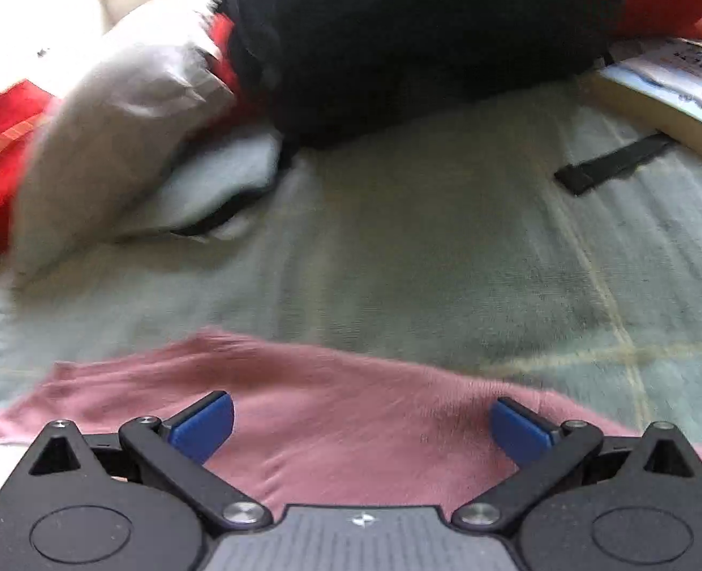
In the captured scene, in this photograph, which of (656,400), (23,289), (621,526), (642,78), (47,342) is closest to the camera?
(621,526)

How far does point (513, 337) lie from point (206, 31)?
1.993 feet

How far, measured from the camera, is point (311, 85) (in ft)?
0.852

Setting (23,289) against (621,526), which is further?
(23,289)

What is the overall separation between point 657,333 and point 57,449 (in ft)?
0.750

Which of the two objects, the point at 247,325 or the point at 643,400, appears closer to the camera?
the point at 643,400

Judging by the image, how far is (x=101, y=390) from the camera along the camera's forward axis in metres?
0.240

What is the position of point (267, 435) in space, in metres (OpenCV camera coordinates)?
(-0.039, 0.068, 0.171)

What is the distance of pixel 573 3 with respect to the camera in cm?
20.5

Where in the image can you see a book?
[699,102]

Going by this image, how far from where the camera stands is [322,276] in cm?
24.7

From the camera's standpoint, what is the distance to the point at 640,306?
16.1cm

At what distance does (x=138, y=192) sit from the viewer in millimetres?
411

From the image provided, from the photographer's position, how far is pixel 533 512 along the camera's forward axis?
52 mm

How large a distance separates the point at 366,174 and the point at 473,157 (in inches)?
3.29

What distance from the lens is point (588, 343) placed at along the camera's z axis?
159 mm

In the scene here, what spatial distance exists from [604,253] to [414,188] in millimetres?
138

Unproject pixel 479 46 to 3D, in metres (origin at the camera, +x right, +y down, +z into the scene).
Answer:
(0.092, -0.178, 0.246)
